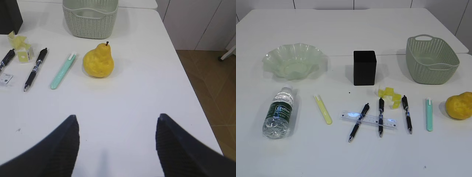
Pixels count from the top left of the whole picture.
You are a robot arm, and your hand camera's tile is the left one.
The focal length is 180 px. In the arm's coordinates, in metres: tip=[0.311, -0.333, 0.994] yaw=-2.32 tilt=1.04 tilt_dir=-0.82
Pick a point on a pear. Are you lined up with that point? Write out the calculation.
Pear: pixel (98, 60)
Going straight down, the gripper lands at: (99, 173)
Gap right in the image ≈ -0.013 m
Gap up in the image ≈ 0.223 m
Image right, in the arm's axes = (cos(yaw), sin(yaw)) = (cos(-2.32), sin(-2.32)) = (-0.681, -0.732)
Image up, in the arm's axes = (-sin(yaw), cos(yaw)) = (0.732, -0.681)
Move = gap right · image right + gap up · image up = -0.013 · (-0.681, -0.732) + 0.223 · (0.732, -0.681) = (0.172, -0.142) m
Goal = tip + move = (0.311, -0.333) + (0.172, -0.142) = (0.483, -0.475) m
Length of the move = √(0.172² + (-0.142)²) = 0.223 m
Lined up (within 0.02 m)? 0.223 ≥ 0.02, so no
